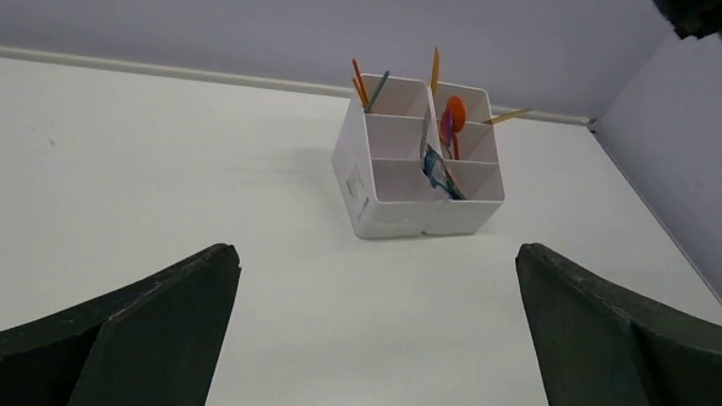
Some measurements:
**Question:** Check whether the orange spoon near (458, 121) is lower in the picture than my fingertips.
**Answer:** no

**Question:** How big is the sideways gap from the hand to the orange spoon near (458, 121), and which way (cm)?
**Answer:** right: 8.0

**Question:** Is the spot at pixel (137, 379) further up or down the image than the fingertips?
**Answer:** down

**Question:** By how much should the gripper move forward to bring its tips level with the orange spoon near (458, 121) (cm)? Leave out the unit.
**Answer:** 33.9

